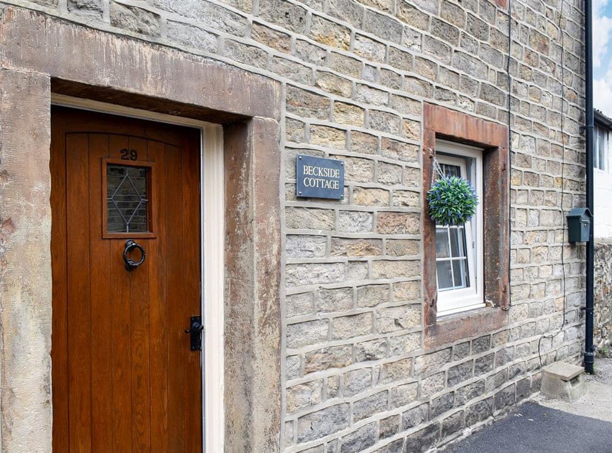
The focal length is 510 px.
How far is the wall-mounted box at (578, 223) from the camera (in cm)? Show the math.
Edges: (578, 207), (578, 243)
Actual size ≈ 38.6 cm
Size in pixels = 243 − 207 = 36 px
Depth = focal length × actual size ÷ size in pixels = 510 × 38.6 ÷ 36 = 546.8 cm
